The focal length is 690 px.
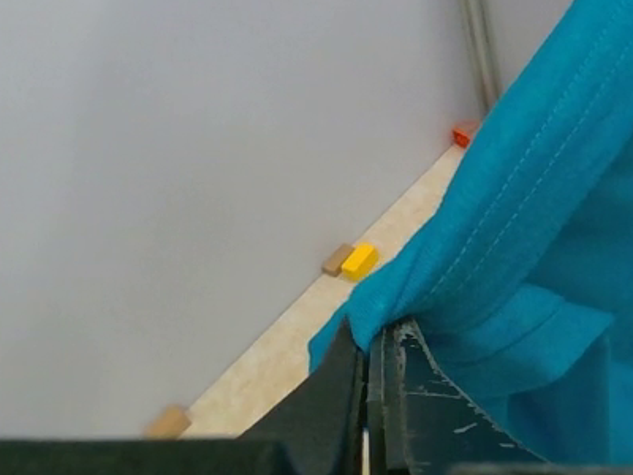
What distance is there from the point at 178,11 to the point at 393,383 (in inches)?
26.28

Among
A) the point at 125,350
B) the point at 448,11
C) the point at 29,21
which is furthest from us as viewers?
the point at 448,11

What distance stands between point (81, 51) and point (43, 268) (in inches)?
8.37

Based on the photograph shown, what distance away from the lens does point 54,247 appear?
69.7 cm

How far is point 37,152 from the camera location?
65.4 cm

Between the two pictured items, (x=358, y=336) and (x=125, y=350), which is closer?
(x=358, y=336)

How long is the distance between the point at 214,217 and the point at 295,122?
0.155 m

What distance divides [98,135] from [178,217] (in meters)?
0.134

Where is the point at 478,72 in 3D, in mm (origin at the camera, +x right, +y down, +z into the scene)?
(258, -262, 1064)

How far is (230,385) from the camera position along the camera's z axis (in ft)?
2.915

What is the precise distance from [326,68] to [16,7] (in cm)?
37.0

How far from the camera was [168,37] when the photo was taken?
704 mm

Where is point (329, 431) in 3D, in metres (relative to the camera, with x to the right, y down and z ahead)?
(0.002, 0.023, 0.083)

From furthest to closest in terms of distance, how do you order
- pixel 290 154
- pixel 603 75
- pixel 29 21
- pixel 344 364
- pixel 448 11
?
pixel 448 11 → pixel 290 154 → pixel 29 21 → pixel 603 75 → pixel 344 364

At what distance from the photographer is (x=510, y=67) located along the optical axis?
1039mm

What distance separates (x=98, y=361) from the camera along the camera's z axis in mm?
774

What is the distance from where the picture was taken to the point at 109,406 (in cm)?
80.4

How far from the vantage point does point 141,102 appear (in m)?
0.708

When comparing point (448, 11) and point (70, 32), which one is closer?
point (70, 32)

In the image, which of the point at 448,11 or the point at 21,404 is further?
the point at 448,11

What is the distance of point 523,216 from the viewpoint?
138 millimetres

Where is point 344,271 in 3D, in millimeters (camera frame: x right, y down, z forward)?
(40, 47, 950)

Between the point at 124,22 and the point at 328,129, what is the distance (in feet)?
1.012
